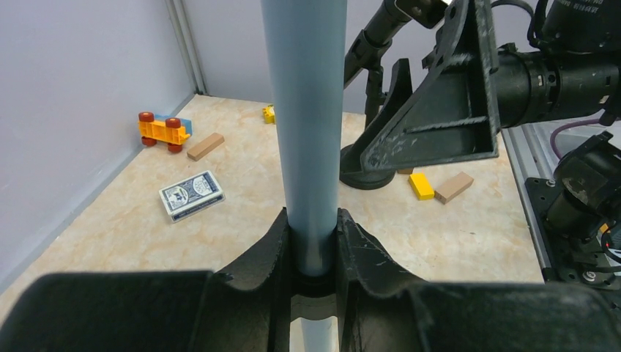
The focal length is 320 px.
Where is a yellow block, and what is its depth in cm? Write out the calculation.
Position in the image: (419, 182)
Edges: (414, 173), (428, 198)
Size in the image = √((428 − 414)² + (198 − 173)²) = 29 px
Actual size ≈ 5.1 cm
Depth = focal length × actual size ÷ size in the image = 320 × 5.1 ÷ 29 = 56.3 cm
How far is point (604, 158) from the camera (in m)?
0.376
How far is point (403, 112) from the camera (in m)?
0.197
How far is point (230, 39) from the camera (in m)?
0.731
